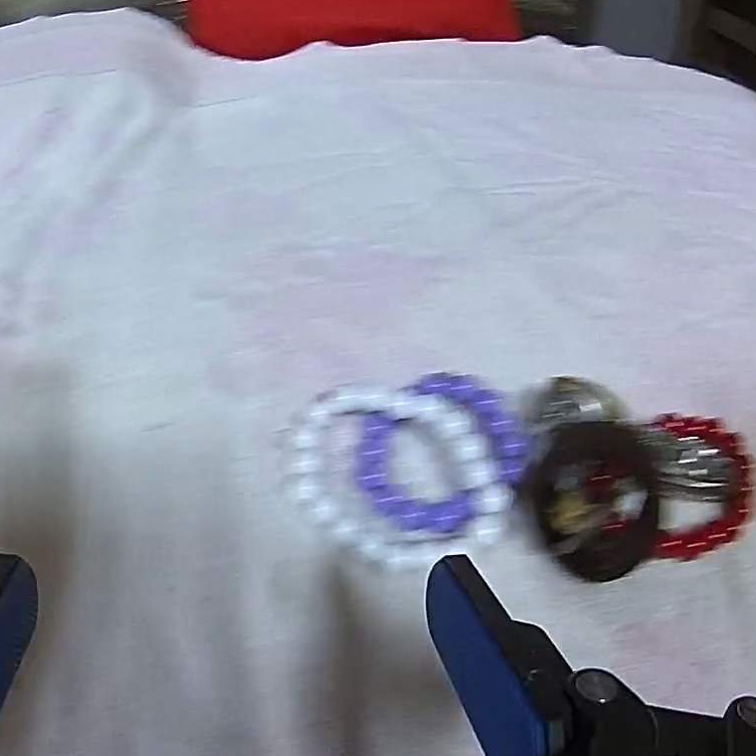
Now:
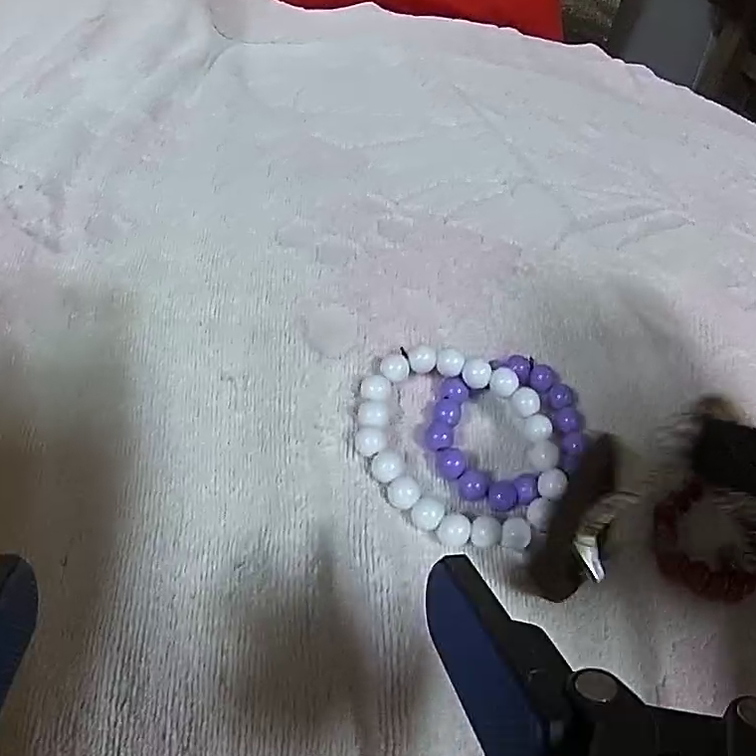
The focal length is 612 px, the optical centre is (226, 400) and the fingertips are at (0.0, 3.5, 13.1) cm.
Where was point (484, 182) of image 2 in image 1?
[412, 200]
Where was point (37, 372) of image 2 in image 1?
out of view
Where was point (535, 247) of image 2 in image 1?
[457, 254]
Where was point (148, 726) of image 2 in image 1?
[88, 738]
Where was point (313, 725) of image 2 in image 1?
[239, 736]
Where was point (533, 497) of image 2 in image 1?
[473, 513]
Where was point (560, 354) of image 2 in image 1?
[477, 354]
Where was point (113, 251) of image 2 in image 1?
[62, 328]
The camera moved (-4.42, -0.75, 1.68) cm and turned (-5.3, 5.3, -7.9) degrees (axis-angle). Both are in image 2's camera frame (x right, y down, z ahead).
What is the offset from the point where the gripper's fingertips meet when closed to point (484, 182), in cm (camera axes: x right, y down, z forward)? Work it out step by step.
Match in image 1: (412, 200)
Lens distortion: too large to triangulate
Estimated depth: about 26.5 cm
Right of the camera: about 12.6 cm
Down from the camera: about -10.6 cm
Offset = (right, down, depth) - fingertips = (12.6, -10.6, 26.5) - (0.0, 3.5, 13.1) = (12.6, -14.1, 13.4) cm
Is that point where the fingertips would close? no
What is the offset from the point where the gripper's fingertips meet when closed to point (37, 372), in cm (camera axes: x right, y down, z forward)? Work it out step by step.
Match in image 1: out of view, so can't triangulate
Estimated depth: about 19.5 cm
Right of the camera: about -6.2 cm
Down from the camera: about -0.9 cm
Offset = (right, down, depth) - fingertips = (-6.2, -0.9, 19.5) - (0.0, 3.5, 13.1) = (-6.2, -4.4, 6.4) cm
Is that point where the fingertips would close? no
